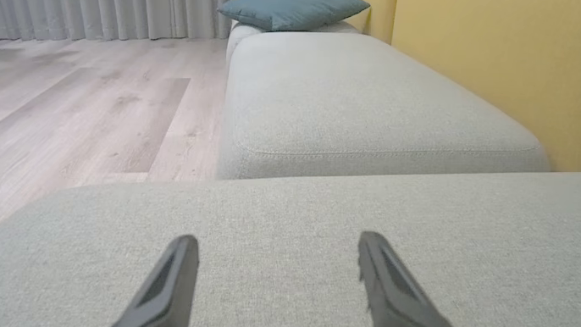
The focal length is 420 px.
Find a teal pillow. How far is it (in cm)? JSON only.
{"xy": [296, 7], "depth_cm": 162.8}
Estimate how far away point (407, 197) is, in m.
0.438
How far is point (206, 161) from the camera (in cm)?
141.6
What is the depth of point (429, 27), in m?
1.254
